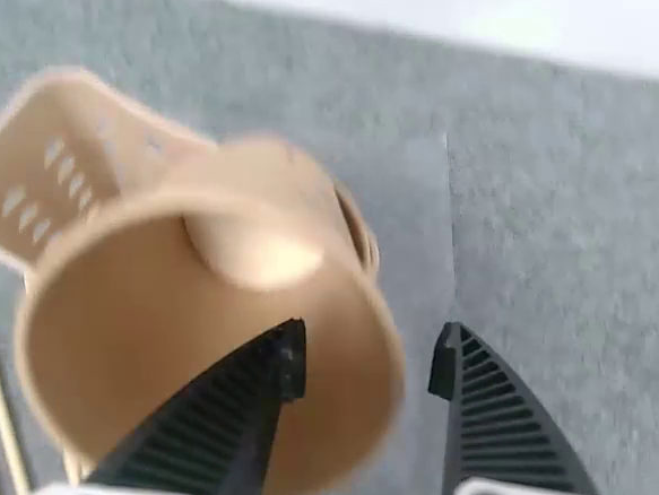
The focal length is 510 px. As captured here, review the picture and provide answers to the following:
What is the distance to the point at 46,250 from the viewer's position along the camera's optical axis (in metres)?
0.239

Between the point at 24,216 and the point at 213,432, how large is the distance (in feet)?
0.579

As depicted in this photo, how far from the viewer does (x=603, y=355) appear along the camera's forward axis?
392 millimetres

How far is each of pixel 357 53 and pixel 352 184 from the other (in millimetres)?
130

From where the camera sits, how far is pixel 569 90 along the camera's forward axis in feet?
1.601

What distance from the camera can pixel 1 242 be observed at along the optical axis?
0.204 m

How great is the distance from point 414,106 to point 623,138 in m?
0.211

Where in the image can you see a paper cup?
(198, 354)

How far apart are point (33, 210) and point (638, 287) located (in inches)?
17.21

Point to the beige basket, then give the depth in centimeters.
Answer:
(75, 164), 24.3 centimeters

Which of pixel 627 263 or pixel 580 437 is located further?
pixel 627 263

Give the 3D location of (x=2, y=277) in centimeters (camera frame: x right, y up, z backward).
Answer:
(-20.3, -1.9, -32.4)

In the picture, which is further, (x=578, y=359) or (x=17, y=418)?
(x=578, y=359)

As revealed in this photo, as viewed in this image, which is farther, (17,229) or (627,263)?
(627,263)

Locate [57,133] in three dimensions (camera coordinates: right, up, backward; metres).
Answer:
(-0.117, 0.049, -0.225)

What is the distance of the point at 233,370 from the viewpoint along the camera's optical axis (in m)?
0.109

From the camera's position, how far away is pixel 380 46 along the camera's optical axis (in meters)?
0.458

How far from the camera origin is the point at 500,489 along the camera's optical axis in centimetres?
7.5

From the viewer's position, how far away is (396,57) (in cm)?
45.8
